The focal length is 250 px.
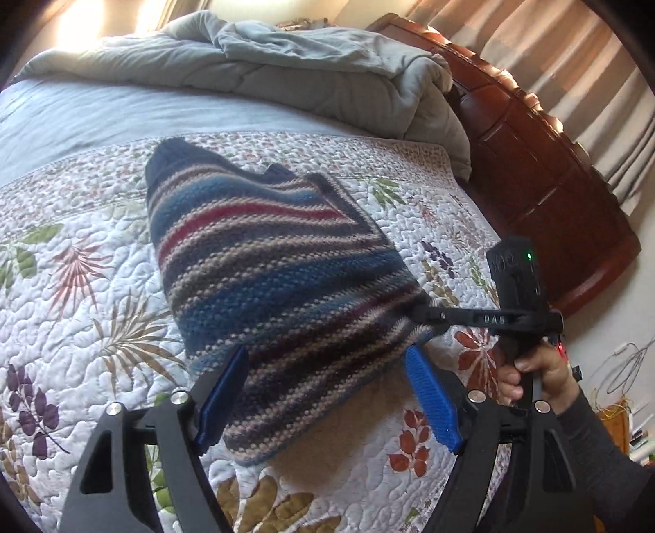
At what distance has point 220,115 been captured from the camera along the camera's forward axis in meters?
0.41

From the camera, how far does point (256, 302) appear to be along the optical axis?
0.15m

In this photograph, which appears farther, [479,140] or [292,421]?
[479,140]

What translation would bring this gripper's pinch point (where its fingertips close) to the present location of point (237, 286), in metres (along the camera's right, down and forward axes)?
(-0.057, -0.030, 0.021)

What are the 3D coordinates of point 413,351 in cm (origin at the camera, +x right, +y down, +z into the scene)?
(4.0, 3.4, 11.0)

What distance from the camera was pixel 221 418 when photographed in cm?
7.5

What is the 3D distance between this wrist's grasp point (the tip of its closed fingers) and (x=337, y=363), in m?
0.05

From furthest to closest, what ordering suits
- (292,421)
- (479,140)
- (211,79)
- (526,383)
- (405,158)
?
(479,140), (405,158), (211,79), (526,383), (292,421)

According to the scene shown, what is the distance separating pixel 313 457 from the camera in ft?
0.53

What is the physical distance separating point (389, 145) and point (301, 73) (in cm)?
31.6

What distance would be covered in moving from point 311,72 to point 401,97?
0.883 feet

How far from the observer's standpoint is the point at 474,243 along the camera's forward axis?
557 mm

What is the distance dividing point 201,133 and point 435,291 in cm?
47.9

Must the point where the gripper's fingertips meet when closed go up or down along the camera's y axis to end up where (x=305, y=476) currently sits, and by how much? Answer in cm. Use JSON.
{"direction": "down", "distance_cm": 12.0}

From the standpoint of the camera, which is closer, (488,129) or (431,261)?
(431,261)

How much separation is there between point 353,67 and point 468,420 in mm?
743

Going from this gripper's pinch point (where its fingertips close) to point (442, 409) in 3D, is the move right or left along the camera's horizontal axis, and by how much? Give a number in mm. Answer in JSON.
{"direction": "right", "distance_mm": 41}

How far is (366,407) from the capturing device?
0.21 meters

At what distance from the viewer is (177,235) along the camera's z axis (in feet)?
0.51

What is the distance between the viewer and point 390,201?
1.483 feet

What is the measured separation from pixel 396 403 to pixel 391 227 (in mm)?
280

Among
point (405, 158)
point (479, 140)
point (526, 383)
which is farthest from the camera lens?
point (479, 140)

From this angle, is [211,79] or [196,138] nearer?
[196,138]

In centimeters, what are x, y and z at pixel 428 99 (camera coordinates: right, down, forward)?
(32.3, -57.7, 60.9)

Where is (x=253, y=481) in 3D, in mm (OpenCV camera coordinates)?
(-54, 148, 132)

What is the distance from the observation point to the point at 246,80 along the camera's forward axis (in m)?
0.47

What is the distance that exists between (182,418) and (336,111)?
28.36 inches
